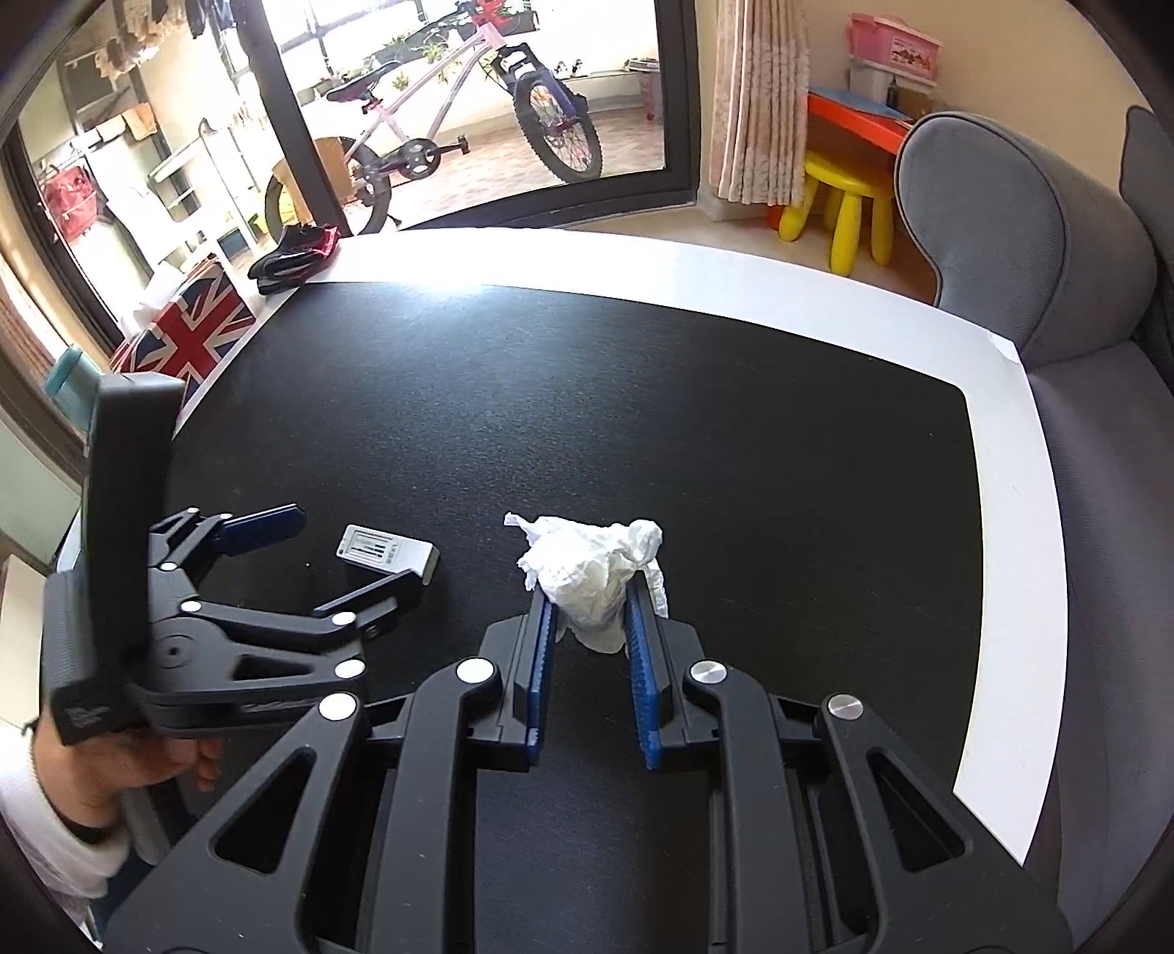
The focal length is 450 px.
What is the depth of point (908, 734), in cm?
13.6
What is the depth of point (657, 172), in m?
1.150
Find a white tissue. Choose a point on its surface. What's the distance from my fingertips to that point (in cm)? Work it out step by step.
Where the fingertips would meet: pixel (589, 601), depth ~ 12.9 cm
White tissue: pixel (580, 564), depth ~ 11.7 cm
Ahead = object depth - fingertip depth = 11.7 - 12.9 = -1.2 cm
Right of the fingertips ~ -0.2 cm
Down from the fingertips ~ -1.3 cm
Distance = sqrt(ahead**2 + right**2 + down**2) = sqrt((-1.2)**2 + (-0.2)**2 + (-1.3)**2) = 1.8 cm
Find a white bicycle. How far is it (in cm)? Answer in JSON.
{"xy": [556, 124], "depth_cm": 119.3}
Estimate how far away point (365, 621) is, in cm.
14.6
